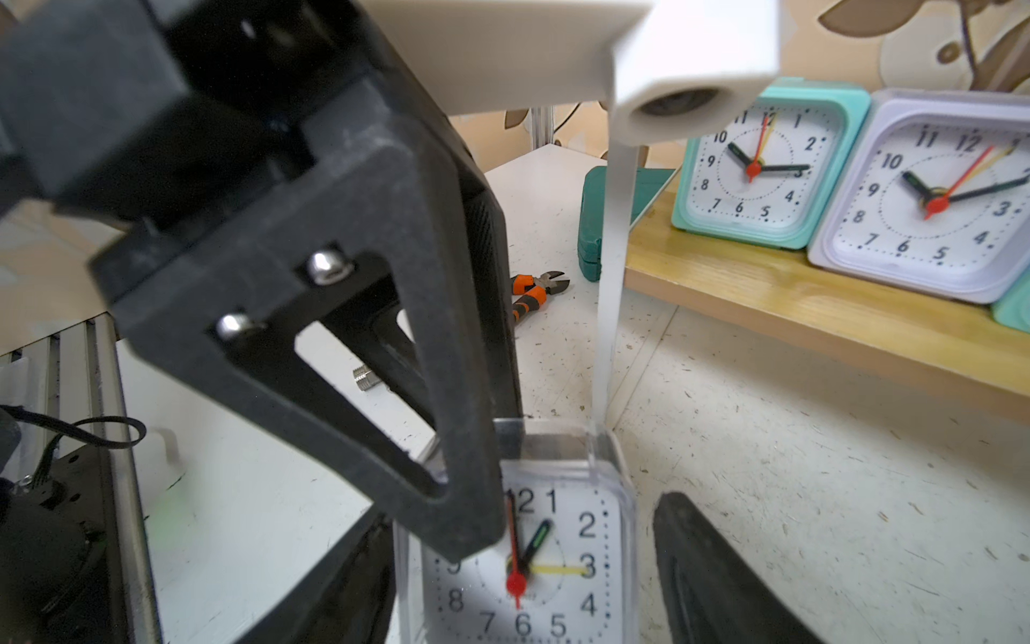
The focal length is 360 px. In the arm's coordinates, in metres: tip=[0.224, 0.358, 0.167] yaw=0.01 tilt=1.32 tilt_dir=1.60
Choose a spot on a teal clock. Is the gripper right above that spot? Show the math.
Teal clock: at (759, 170)
Spot straight below the gripper: (526, 520)
Error right in the image ≈ 0.104 m
Error up in the image ≈ 0.118 m
Image right, in the arm's axes = (cos(yaw), sin(yaw)) = (cos(0.01), sin(0.01)) = (1.000, 0.010)
Image up, in the arm's axes = (-sin(yaw), cos(yaw)) = (-0.010, 1.000)
Move = error right × image right + error up × image up = 0.104 × (1.000, 0.010) + 0.118 × (-0.010, 1.000) = (0.103, 0.119) m
Goal = tip + move = (0.224, 0.358) + (0.103, 0.119) = (0.327, 0.477) m
Length of the move = √(0.103² + 0.119²) = 0.157 m
Lined up (within 0.02 m)? 0.157 ≥ 0.02, so no
